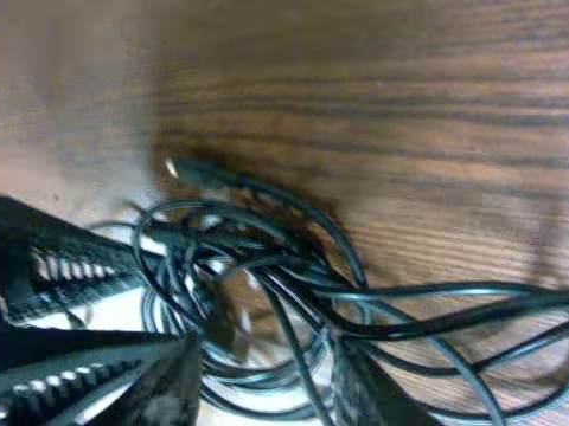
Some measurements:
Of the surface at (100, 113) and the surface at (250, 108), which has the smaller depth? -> the surface at (250, 108)
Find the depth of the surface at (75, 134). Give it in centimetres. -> about 21.9 centimeters
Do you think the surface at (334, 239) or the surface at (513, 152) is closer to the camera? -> the surface at (513, 152)
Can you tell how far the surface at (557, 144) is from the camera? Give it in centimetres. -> about 10.0 centimeters
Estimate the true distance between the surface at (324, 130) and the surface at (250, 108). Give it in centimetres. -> about 3.2 centimeters
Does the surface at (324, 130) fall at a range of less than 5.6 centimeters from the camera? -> no
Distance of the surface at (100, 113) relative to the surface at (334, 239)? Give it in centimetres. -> about 14.3 centimeters
